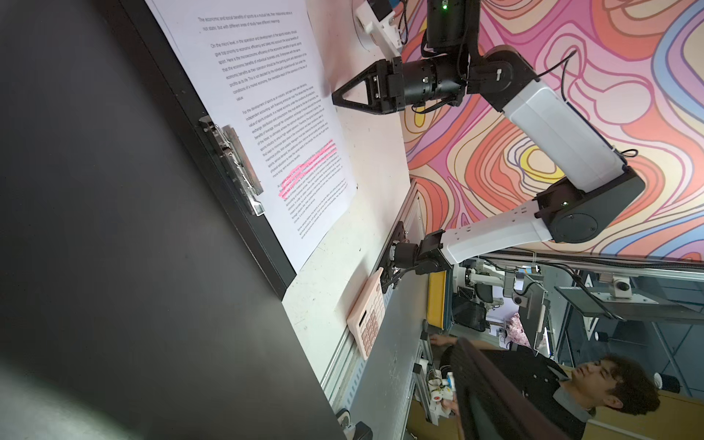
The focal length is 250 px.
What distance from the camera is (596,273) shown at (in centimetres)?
74.5

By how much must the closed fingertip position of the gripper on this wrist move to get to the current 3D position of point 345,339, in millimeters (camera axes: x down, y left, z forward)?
(162, 13, 361)

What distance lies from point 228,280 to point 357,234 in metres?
0.276

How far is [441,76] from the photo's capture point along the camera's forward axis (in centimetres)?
36.8

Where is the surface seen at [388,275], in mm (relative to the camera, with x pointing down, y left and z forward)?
(135, -88, 603)

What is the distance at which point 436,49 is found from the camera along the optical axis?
36.4cm

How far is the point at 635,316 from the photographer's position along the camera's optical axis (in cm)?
60.8

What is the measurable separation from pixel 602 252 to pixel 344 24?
90.5cm

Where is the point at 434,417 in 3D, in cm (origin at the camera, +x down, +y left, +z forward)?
(75.5, -32.6, 98.5)

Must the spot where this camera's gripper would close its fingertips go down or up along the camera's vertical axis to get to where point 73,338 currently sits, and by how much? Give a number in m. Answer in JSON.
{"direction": "down", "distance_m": 0.022}

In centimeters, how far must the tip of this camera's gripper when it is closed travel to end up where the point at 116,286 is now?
18.5

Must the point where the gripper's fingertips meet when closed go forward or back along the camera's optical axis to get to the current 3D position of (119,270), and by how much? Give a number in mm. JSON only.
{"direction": "forward", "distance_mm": 81}

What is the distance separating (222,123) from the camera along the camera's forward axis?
0.239 m

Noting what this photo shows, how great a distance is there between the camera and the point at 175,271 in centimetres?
20.6

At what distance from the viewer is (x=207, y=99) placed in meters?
0.227

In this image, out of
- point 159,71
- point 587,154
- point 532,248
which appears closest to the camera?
point 159,71

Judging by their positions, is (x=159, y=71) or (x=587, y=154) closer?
(x=159, y=71)

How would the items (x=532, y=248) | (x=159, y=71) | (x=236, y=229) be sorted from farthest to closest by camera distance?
(x=532, y=248) → (x=236, y=229) → (x=159, y=71)

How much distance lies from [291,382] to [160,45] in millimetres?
370

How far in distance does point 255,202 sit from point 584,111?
73.6 cm

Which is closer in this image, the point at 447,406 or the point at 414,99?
the point at 414,99

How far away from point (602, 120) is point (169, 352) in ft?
2.834

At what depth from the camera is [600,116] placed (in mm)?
557

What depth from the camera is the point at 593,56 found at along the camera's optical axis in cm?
51.2

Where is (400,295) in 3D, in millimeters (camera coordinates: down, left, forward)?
(215, -139, 715)

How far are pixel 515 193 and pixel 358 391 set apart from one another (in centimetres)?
66.1

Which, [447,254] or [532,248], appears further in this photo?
[532,248]
